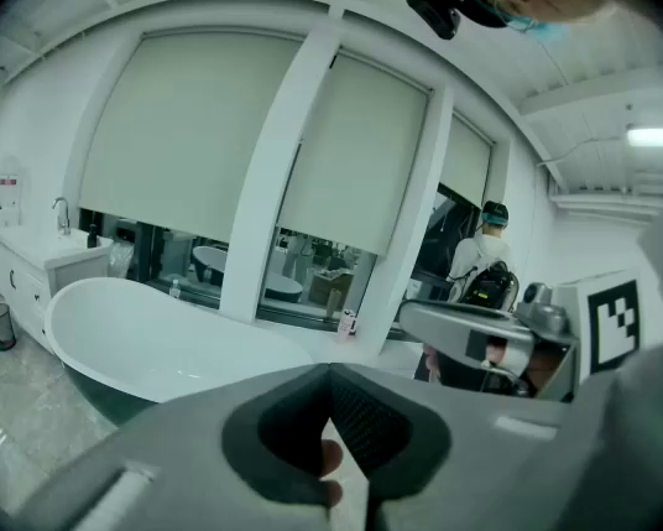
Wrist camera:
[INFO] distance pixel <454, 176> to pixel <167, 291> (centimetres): 255.0
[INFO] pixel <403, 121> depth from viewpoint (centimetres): 118.1
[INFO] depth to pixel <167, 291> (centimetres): 117.2
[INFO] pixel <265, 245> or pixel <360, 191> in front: pixel <265, 245>
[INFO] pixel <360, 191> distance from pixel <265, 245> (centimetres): 71.8
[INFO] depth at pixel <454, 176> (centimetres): 138.7
